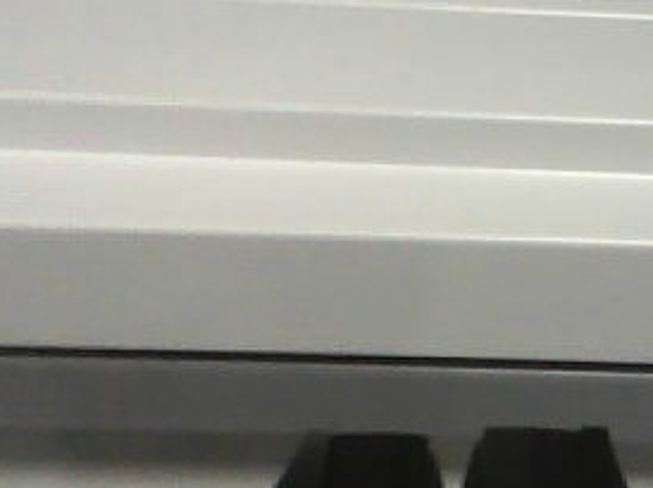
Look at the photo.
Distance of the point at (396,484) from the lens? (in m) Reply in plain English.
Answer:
From where the picture was taken, the point at (396,484) is about 0.100 m away.
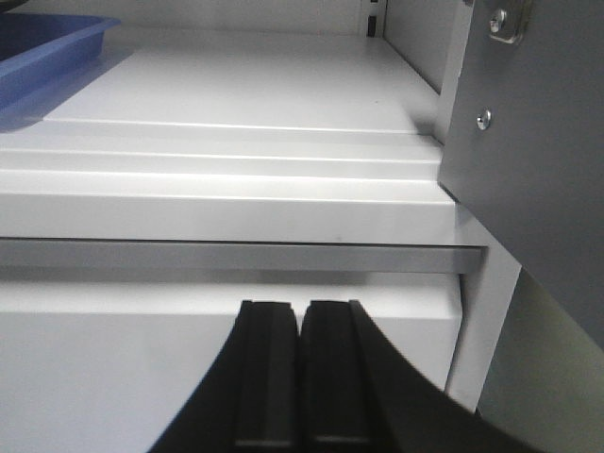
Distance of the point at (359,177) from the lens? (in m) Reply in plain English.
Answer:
From where the picture was taken, the point at (359,177) is about 0.238 m away.
